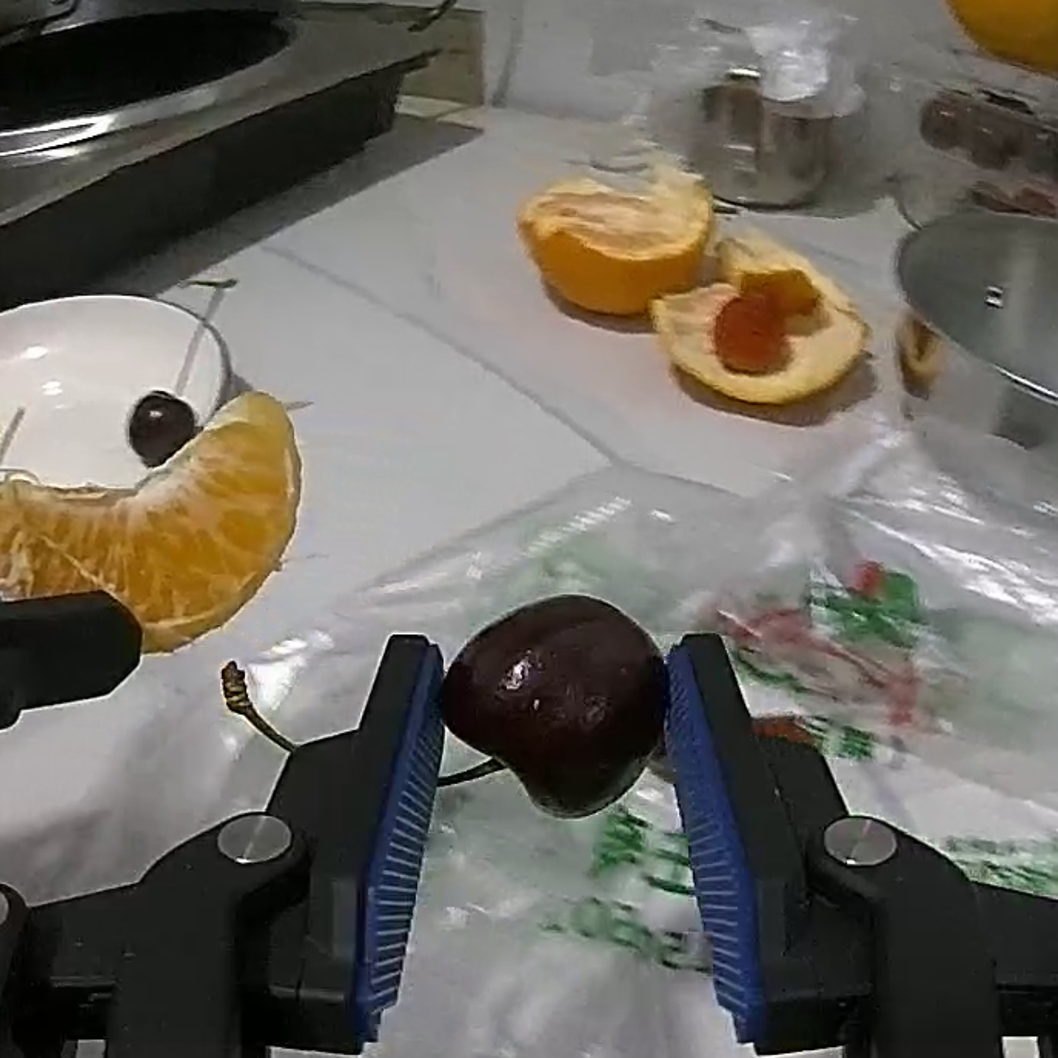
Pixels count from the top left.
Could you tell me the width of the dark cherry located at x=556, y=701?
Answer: 2.7cm.
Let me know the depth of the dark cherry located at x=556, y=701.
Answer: 11.1cm.
